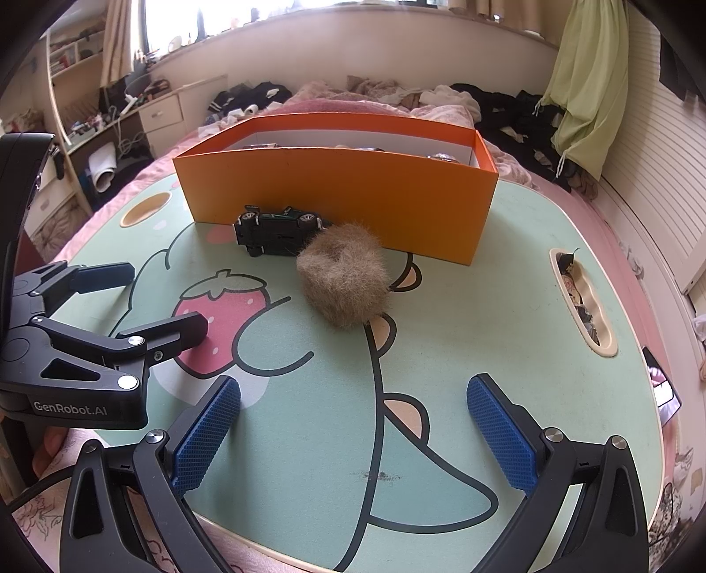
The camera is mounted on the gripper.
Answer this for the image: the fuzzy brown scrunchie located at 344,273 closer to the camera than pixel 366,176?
Yep
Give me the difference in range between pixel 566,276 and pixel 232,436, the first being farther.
3.1 inches
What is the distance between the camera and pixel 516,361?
4.8 inches
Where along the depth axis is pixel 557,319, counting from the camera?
5.4 inches
